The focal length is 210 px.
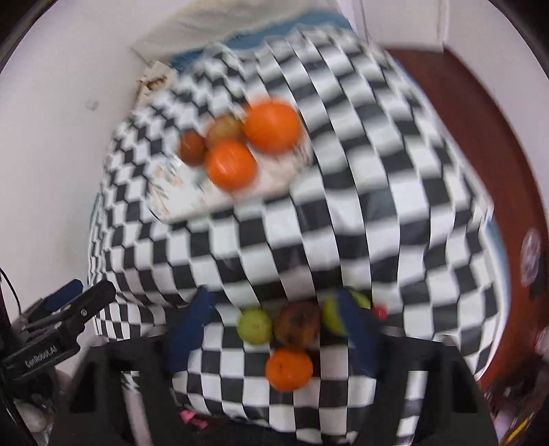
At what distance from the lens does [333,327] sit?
0.782 feet

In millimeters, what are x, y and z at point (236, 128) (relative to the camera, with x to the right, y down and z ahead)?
(-52, -147, 270)

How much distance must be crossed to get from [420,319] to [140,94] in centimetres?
176.2

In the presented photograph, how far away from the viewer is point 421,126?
19.6 cm

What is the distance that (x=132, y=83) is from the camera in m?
1.055

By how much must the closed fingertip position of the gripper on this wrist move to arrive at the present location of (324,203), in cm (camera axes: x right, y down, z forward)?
(5.6, -6.8, 9.8)

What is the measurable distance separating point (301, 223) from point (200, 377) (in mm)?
284

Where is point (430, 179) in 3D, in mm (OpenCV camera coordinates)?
(174, -59, 182)

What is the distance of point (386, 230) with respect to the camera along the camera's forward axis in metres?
0.195

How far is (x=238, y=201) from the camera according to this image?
277 millimetres

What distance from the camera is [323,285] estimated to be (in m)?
0.256

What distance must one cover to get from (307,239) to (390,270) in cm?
10.4

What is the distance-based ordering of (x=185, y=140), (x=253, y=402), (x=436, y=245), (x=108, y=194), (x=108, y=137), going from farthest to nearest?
(x=108, y=137) → (x=108, y=194) → (x=185, y=140) → (x=253, y=402) → (x=436, y=245)

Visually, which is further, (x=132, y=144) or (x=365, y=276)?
(x=132, y=144)

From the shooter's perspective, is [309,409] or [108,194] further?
[108,194]

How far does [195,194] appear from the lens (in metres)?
0.313

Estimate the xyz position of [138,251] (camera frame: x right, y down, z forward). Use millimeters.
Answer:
(-225, 31, 302)

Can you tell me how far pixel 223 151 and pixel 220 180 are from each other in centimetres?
4.0

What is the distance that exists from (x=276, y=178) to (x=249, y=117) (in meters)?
0.091

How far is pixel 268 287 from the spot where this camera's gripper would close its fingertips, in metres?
0.138

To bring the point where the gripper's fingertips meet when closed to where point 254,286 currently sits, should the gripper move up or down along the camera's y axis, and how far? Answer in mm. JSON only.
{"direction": "down", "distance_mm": 32}

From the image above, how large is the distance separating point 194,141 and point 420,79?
1.865ft

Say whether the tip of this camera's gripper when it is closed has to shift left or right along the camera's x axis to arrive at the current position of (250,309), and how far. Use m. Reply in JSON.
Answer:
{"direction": "left", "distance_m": 0.031}

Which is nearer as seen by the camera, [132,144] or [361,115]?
[361,115]

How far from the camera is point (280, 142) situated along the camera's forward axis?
0.249 m

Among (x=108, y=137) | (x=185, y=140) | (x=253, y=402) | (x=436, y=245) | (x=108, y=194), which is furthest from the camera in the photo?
(x=108, y=137)

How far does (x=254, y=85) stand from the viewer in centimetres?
31.1
